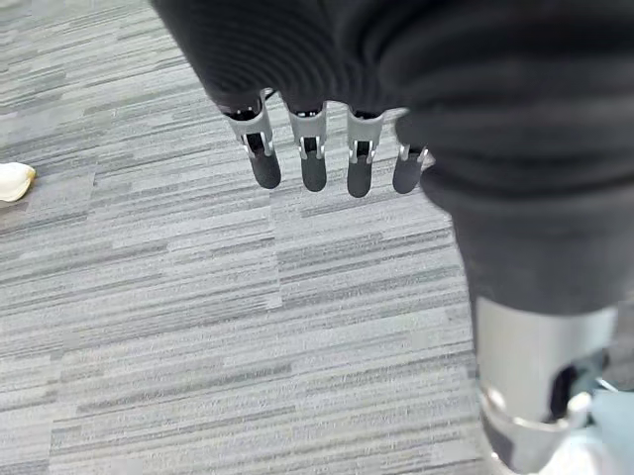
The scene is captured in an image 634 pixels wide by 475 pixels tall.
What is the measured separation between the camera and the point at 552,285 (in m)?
0.069

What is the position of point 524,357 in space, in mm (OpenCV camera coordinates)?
(52, 27, 81)

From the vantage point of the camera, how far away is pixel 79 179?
0.681 m

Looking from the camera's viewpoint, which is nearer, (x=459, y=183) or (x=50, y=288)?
(x=459, y=183)

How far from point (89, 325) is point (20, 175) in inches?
15.57

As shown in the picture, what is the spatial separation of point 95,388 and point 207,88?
600mm

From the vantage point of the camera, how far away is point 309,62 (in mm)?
71

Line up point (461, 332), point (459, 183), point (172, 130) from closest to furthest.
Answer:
point (459, 183)
point (461, 332)
point (172, 130)

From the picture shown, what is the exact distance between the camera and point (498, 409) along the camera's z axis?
0.096 m

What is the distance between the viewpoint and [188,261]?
0.579 metres

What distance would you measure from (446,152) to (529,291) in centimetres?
3.7

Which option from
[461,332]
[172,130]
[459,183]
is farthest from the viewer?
[172,130]

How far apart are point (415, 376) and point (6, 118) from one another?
3.720 feet

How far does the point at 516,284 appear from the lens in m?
0.072

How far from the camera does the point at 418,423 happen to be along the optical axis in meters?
0.449

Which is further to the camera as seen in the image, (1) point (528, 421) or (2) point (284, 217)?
(2) point (284, 217)

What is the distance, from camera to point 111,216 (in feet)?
2.080

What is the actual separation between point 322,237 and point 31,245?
58.9 centimetres

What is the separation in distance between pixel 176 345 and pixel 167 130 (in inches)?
19.42

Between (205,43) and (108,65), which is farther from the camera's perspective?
(108,65)

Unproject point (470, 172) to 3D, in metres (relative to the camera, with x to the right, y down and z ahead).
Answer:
(0.031, -0.017, 0.066)

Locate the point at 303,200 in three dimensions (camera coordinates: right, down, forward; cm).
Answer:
(-4.0, -10.9, 61.2)

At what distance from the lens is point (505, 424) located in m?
0.097
